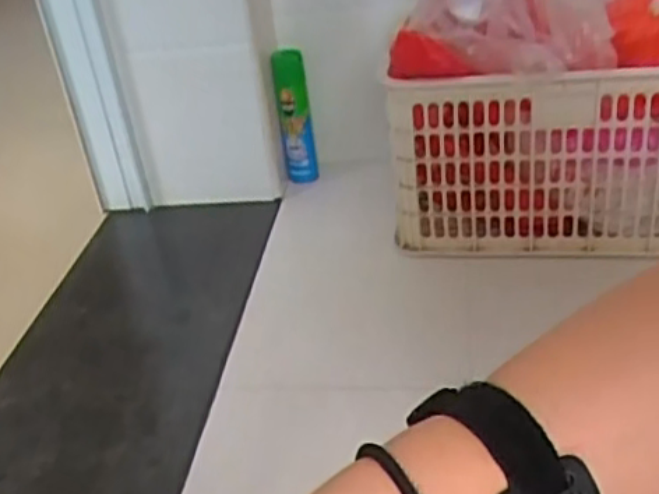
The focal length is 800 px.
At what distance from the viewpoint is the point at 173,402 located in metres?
0.940

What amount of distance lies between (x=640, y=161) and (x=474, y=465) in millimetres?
875

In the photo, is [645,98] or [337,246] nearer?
[645,98]

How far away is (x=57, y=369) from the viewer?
1027 millimetres

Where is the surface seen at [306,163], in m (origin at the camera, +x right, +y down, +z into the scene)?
(-0.040, -0.142, 1.361)

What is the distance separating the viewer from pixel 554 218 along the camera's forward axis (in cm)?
109.9

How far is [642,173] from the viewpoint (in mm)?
1058

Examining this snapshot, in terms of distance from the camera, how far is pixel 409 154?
1071mm

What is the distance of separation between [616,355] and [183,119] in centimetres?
103.8

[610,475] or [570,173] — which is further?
[570,173]

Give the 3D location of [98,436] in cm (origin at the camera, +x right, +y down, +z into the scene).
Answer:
(-25.9, 21.2, 88.3)

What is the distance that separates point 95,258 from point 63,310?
0.137m

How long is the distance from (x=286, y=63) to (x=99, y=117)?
310 mm

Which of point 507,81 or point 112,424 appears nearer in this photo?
point 112,424

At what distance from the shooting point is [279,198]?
1.326 metres

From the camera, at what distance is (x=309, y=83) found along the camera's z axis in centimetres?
127.8

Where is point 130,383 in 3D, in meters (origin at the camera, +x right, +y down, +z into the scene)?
(-0.239, 0.163, 0.947)

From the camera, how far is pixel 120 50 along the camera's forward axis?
3.889 ft

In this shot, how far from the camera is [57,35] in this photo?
46.42 inches

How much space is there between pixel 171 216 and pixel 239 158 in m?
0.162

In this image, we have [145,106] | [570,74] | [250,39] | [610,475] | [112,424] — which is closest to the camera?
[610,475]

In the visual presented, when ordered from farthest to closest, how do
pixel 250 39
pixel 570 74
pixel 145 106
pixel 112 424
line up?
pixel 145 106 → pixel 250 39 → pixel 570 74 → pixel 112 424

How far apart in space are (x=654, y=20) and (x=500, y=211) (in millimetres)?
358
